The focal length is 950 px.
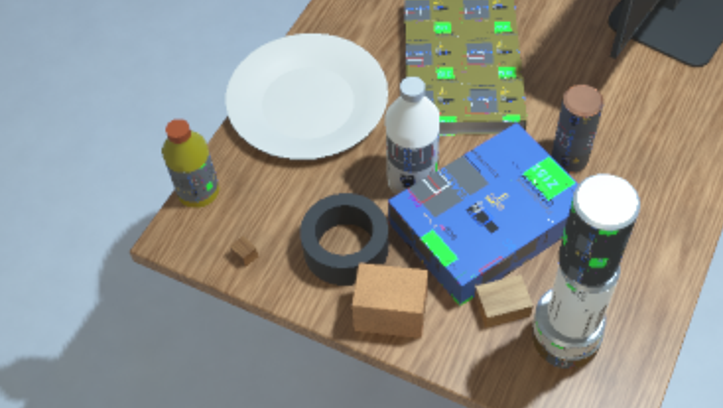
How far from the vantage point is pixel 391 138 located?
4.013ft

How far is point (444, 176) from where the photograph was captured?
1.266 meters

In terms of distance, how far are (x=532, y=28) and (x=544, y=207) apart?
1.230 feet

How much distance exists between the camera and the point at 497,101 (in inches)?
53.74

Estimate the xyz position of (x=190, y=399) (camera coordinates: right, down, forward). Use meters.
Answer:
(-0.339, 0.387, 1.898)

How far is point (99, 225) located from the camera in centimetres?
213.4

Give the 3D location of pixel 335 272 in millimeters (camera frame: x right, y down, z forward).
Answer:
(-32, 88, 1219)

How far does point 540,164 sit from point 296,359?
84.5cm

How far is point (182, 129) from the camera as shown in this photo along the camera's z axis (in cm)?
122.1

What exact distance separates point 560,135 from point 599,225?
379 millimetres

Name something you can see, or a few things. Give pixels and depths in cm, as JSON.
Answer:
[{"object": "box", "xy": [485, 211], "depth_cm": 123.2}, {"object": "plate", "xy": [306, 95], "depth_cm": 142.0}, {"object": "bottle", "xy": [190, 164], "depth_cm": 124.2}, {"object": "can", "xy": [578, 127], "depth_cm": 123.8}]

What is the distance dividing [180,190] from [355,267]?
0.269m

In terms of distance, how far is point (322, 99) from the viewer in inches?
55.70

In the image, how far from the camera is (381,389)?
1889 millimetres

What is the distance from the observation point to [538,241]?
4.016 feet
